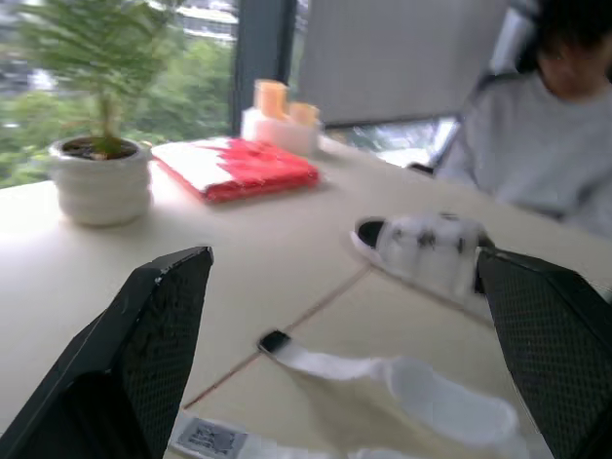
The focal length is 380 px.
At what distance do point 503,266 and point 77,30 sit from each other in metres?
0.368

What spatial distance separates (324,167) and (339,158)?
0.250 feet

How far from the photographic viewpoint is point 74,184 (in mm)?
386

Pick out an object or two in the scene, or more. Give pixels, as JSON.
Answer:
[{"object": "loose straps", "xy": [385, 372]}]

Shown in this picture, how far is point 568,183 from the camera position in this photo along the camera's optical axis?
36.22 inches

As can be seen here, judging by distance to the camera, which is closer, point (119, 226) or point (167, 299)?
point (167, 299)

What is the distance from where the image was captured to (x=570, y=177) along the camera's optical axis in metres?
0.920

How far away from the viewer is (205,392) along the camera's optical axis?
259 millimetres

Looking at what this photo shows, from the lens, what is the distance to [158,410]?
69 mm

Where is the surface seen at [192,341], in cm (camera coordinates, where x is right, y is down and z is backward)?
(-2.6, 2.5, -8.7)

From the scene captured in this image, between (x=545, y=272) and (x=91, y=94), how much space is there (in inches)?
15.25

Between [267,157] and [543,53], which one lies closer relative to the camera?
[267,157]

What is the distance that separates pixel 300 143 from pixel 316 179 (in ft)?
0.465

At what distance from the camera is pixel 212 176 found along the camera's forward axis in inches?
20.44

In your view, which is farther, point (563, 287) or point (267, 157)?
point (267, 157)

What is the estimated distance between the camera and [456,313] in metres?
0.374

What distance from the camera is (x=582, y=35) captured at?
0.816 m

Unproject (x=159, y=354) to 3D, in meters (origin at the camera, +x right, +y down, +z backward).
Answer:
(-0.027, 0.023, -0.069)
